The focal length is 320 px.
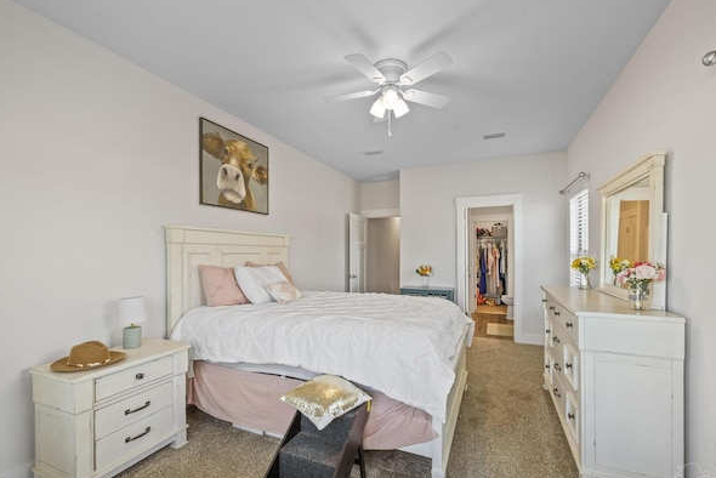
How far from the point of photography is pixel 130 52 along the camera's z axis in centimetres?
236

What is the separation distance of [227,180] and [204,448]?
2.35 m

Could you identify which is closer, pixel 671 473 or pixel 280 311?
pixel 671 473

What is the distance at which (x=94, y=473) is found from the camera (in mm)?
1694

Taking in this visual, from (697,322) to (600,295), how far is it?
103 cm

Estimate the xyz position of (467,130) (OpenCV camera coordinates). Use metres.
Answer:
(1.29, -1.28, 3.84)

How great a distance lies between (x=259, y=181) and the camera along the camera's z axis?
12.3 ft

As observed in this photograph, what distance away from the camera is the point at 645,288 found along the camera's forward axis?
1.93 meters

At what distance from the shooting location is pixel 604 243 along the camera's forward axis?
283 centimetres

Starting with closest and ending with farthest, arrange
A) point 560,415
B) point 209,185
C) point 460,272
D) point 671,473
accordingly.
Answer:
point 671,473
point 560,415
point 209,185
point 460,272

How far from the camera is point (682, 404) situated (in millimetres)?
1632

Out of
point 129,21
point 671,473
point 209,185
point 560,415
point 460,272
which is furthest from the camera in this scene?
point 460,272

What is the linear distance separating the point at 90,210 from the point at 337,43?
6.70 feet

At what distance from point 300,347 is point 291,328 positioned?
0.49 feet

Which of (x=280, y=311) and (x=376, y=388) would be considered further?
(x=280, y=311)

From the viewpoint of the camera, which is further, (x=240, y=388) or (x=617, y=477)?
(x=240, y=388)

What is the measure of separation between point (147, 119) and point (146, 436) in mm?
2309

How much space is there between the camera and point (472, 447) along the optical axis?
7.26 feet

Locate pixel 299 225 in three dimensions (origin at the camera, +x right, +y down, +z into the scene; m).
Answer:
(-0.83, -0.19, 4.51)

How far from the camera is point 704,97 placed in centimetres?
162

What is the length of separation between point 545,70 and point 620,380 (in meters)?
2.27

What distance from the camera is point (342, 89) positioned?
284cm

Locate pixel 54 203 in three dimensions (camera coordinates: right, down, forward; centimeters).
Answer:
(-191, -22, 200)
